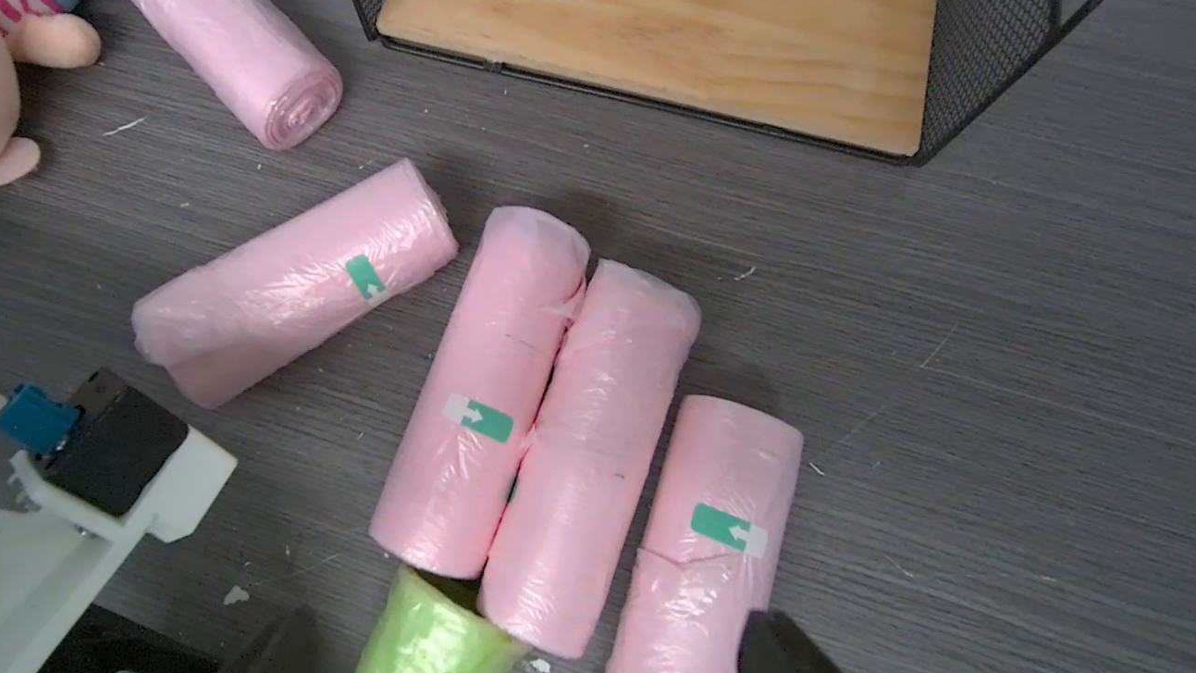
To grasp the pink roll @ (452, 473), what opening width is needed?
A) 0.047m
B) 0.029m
A)
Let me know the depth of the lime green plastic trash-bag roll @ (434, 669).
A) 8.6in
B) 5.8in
A)
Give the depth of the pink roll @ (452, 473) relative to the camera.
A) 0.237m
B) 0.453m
A)
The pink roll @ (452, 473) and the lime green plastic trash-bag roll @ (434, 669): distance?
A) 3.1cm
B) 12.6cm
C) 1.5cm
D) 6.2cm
D)
